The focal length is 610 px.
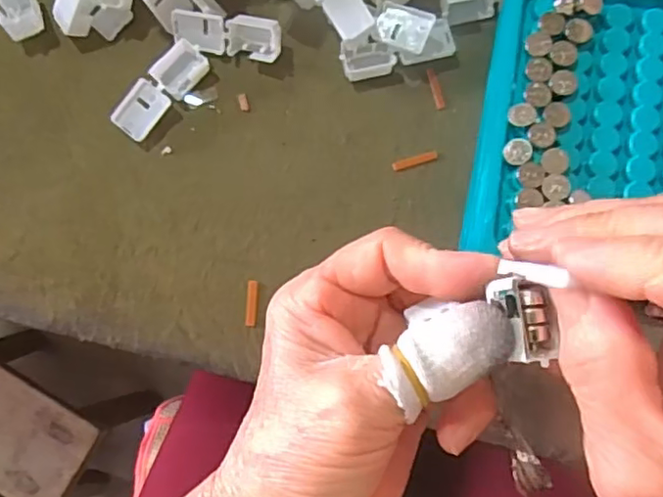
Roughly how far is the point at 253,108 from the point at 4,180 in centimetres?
13.1

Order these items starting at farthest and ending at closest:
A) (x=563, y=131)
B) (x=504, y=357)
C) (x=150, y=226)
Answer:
(x=150, y=226)
(x=563, y=131)
(x=504, y=357)

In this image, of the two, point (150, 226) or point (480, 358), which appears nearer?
point (480, 358)

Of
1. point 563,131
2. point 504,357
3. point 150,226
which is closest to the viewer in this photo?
point 504,357

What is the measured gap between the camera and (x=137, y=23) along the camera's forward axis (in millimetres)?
311

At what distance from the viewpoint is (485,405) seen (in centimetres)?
21.2

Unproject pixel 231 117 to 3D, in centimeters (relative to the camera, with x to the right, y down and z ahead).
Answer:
(-5.1, -6.7, 30.6)

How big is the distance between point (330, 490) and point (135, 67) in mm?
235

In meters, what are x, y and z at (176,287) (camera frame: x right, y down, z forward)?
(-0.076, 0.019, 0.293)

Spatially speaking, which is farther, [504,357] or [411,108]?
[411,108]

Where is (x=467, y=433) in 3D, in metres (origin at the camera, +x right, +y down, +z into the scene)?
(0.046, 0.063, 0.209)

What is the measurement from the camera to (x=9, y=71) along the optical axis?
30.6cm

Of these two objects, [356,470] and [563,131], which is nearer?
[356,470]

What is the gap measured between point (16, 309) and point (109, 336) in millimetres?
48

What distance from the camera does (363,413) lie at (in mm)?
181

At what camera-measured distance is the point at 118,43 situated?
1.025 feet

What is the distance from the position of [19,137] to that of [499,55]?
0.787 feet

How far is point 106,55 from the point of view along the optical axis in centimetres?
31.2

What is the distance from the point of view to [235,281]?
0.296 m

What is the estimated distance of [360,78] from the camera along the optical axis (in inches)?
12.08

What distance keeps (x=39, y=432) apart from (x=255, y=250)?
23.30 inches

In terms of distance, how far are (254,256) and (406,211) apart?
0.256 feet

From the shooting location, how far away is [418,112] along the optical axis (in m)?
0.307
